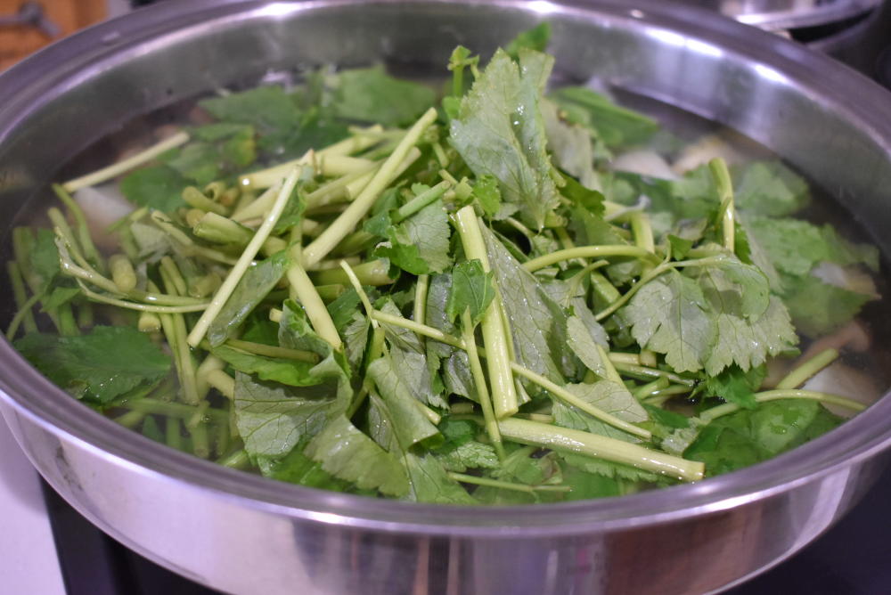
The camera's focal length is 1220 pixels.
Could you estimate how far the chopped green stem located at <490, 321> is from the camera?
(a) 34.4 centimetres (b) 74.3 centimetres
a
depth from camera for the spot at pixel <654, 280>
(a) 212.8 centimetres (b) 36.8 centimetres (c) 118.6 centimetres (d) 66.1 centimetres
b
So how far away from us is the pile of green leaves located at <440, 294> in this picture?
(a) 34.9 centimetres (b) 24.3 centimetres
a
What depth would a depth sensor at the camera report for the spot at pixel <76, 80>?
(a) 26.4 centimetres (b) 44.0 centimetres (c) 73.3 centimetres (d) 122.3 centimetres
b
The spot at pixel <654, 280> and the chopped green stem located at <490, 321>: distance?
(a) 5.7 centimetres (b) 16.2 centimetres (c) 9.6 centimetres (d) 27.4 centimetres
a
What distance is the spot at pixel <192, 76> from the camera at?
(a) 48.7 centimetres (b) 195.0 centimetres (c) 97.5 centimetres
a
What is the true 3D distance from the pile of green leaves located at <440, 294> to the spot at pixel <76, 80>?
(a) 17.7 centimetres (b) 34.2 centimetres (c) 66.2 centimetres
a
